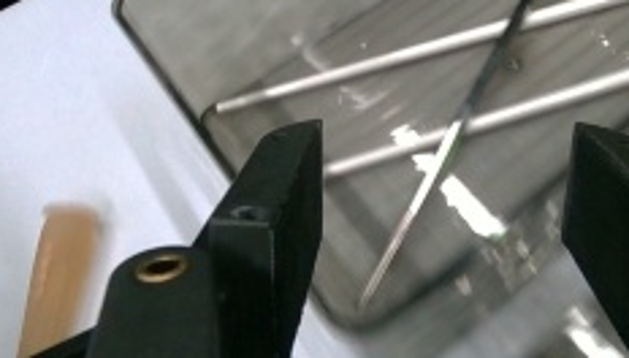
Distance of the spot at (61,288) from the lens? 9.5 inches.
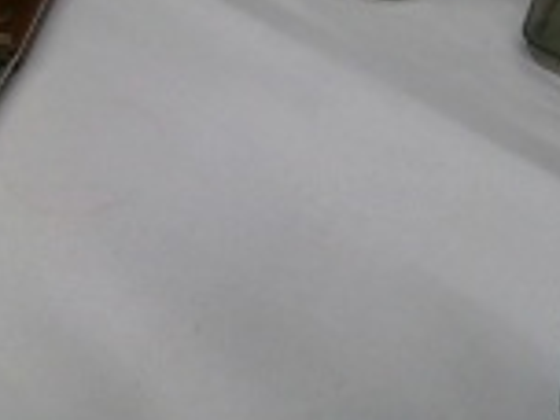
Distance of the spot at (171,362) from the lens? 5.9 inches.
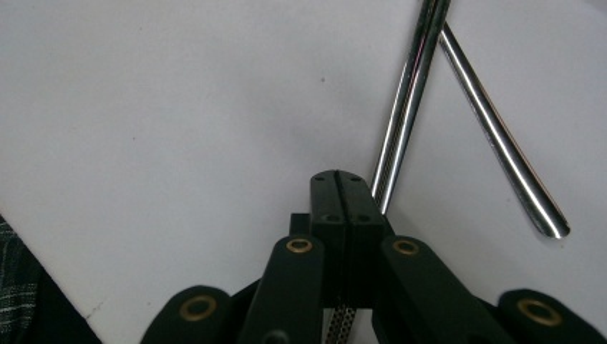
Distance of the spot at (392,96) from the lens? 4.8 inches.
